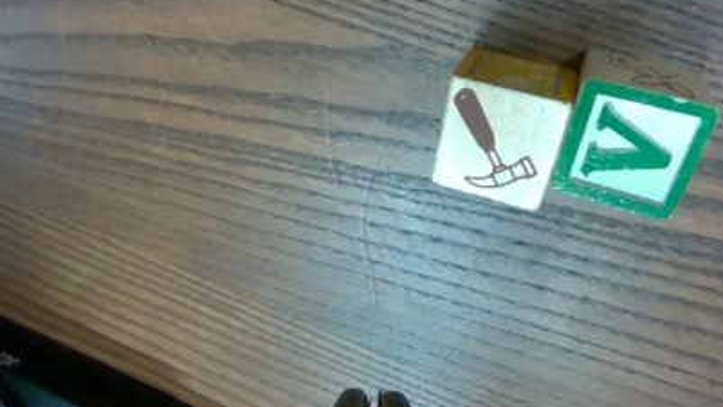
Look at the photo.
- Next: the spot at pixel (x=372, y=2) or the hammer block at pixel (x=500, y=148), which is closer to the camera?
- the hammer block at pixel (x=500, y=148)
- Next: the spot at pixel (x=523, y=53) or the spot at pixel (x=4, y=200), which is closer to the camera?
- the spot at pixel (x=523, y=53)
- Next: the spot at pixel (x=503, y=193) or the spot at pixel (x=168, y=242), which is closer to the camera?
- the spot at pixel (x=503, y=193)
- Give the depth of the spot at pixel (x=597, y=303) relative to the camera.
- 18.9 cm
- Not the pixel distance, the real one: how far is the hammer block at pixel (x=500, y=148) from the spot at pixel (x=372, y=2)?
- 6.0 cm
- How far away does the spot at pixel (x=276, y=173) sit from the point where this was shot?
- 21.0 cm
